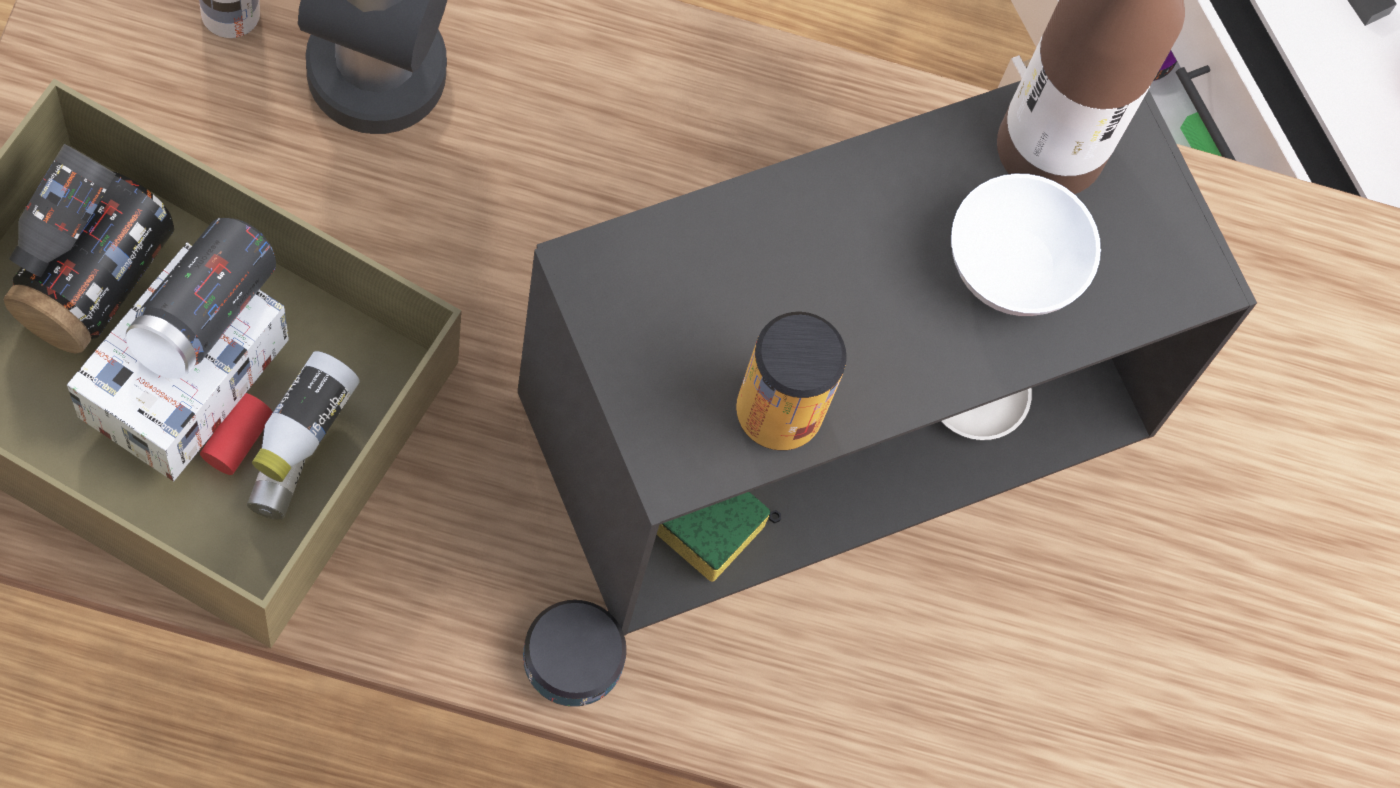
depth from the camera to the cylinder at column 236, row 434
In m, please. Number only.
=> 2.30
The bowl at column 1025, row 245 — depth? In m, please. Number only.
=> 2.13
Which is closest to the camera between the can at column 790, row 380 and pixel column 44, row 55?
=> can at column 790, row 380
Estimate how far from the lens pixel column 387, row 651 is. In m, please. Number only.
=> 2.29
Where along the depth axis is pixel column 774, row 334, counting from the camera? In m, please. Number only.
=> 1.95
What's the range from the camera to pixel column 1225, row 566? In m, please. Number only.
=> 2.39
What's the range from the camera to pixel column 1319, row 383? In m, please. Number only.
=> 2.46
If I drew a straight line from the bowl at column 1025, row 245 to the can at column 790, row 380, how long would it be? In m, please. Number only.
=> 0.29
